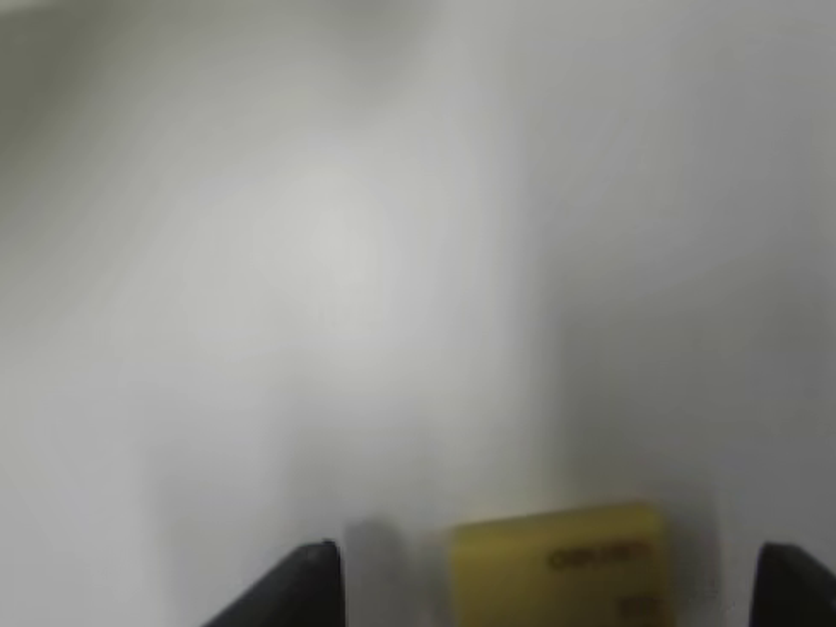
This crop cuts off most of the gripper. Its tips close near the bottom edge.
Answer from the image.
Input: How far back from the lens is the eraser near column 565, row 586 (cm)?
Output: The depth at the eraser near column 565, row 586 is 12 cm.
